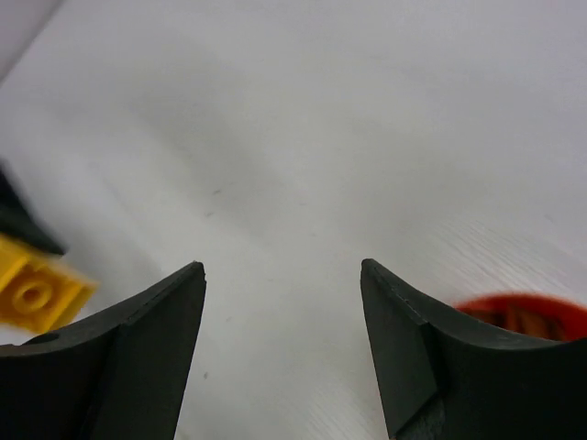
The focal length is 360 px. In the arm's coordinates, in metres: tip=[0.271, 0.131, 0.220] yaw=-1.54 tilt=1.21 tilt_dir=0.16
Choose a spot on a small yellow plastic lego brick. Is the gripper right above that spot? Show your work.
Small yellow plastic lego brick: pixel (43, 295)
Where the gripper would land: (363, 307)
Gap right in the picture ≈ -0.130 m
Gap up in the picture ≈ -0.005 m, after correcting for the viewing angle (in raw pixels, the point is above the landing spot)
Picture right, in the arm's axes = (cos(yaw), sin(yaw)) = (cos(-1.54), sin(-1.54)) = (0.031, -1.000)
Picture up, in the arm's axes = (-sin(yaw), cos(yaw)) = (1.000, 0.031)
Move = gap right * picture right + gap up * picture up = -0.130 * (0.031, -1.000) + (-0.005) * (1.000, 0.031) = (-0.009, 0.130) m
Goal = tip + move = (0.271, 0.131) + (-0.009, 0.130) = (0.262, 0.261) m
Distance to move = sqrt((-0.009)^2 + 0.130^2) = 0.130 m
Lined up (within 0.02 m)? 0.130 >= 0.02, so no
